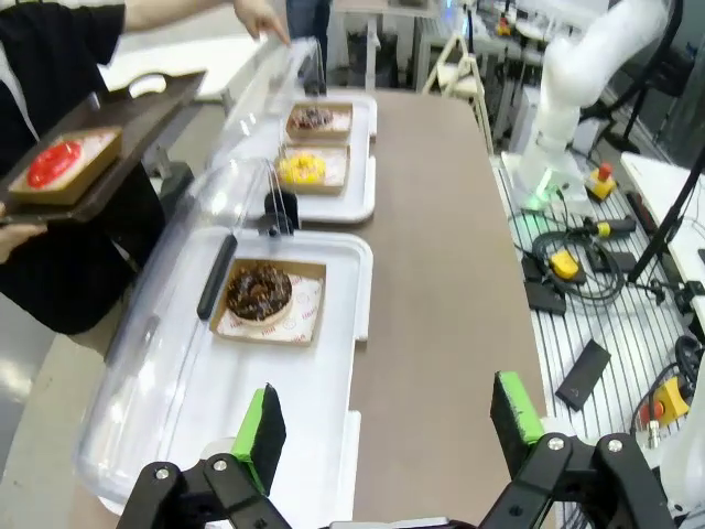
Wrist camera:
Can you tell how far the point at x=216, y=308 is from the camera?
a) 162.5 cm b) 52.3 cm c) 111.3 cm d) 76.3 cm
b) 52.3 cm
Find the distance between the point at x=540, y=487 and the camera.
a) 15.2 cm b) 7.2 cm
b) 7.2 cm
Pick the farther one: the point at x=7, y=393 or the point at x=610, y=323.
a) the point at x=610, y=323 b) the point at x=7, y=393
b) the point at x=7, y=393
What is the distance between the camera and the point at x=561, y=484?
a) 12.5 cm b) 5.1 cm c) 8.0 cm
c) 8.0 cm
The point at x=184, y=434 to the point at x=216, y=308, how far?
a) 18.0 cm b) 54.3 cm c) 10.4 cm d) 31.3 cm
a) 18.0 cm
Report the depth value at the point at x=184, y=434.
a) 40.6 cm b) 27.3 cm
a) 40.6 cm
